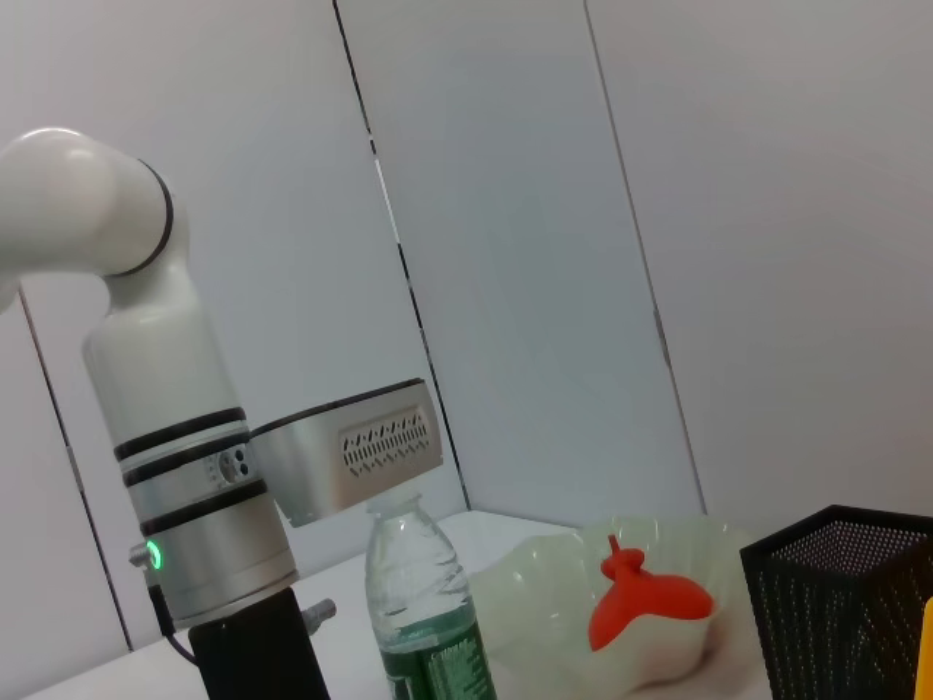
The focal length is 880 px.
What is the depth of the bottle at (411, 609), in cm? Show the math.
Real size ≈ 6.0 cm
Endpoints: (370, 619), (469, 595)
Apparent size = √((469 - 370)² + (619 - 595)²) = 102 px
Distance from the camera = focal length · real size / apparent size = 880 · 6.0 / 102 = 51.8 cm
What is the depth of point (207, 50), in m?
0.956
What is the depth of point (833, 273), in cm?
57.3
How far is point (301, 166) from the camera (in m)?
1.003
